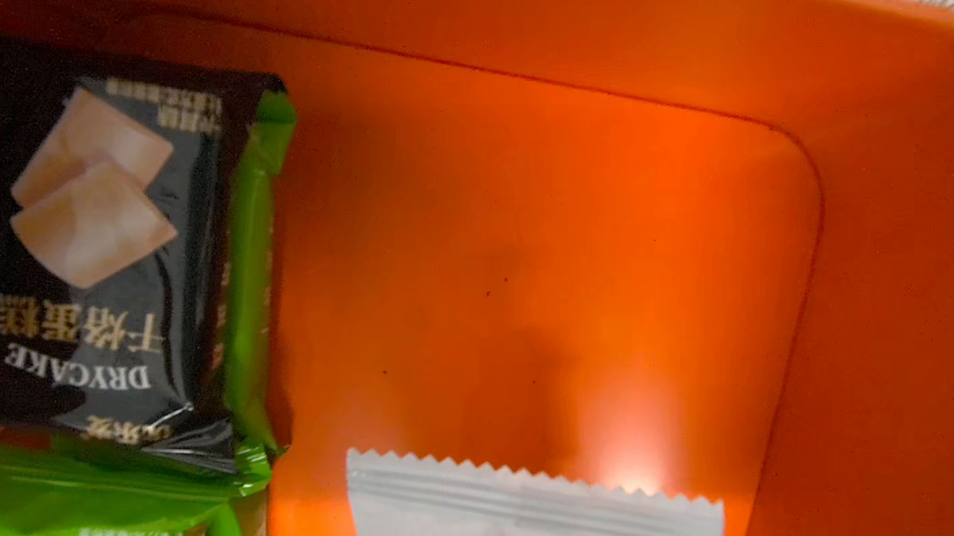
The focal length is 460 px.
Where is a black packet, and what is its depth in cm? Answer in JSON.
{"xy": [109, 140], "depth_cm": 8.2}
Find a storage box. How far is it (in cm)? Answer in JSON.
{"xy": [686, 208], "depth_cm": 11.4}
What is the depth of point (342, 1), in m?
0.084
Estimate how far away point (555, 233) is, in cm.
11.4
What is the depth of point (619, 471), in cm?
12.4
